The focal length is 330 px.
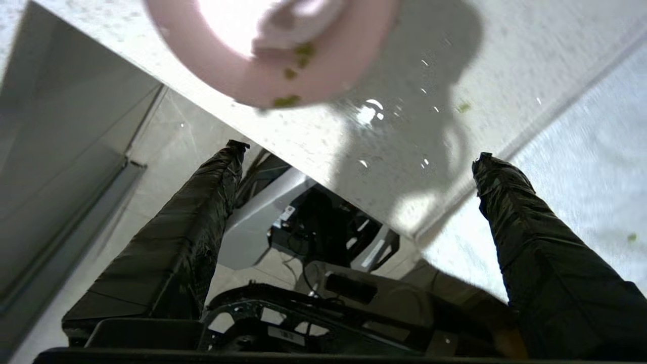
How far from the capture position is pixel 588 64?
0.230 m

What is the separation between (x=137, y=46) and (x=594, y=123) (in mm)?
333

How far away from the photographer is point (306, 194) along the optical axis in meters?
1.019

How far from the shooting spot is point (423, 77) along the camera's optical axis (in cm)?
22.5

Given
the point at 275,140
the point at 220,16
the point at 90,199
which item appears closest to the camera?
the point at 220,16

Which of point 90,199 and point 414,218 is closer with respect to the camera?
point 414,218

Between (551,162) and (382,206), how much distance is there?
5.73 inches

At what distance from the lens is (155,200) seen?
131.2 centimetres

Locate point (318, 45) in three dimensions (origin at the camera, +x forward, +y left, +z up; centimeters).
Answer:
(19.6, 0.3, 8.6)

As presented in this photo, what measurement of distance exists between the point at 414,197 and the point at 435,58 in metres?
0.117

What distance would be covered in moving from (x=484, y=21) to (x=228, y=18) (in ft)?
0.523

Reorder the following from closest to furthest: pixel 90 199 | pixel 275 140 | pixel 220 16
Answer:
pixel 220 16
pixel 275 140
pixel 90 199

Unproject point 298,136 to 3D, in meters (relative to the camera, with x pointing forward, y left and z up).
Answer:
(0.244, 0.019, 0.038)

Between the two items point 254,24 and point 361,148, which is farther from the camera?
point 361,148

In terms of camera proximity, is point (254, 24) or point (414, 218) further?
point (414, 218)

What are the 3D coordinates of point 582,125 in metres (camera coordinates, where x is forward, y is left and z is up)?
(0.256, -0.204, 0.050)

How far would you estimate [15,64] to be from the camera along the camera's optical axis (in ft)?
0.660

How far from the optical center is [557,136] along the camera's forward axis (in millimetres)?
260

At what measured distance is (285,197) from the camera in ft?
3.269

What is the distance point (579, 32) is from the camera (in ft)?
0.714

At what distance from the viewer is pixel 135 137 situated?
1.151 metres

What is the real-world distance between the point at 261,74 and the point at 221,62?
23mm

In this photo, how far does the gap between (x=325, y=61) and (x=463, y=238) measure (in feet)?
0.716
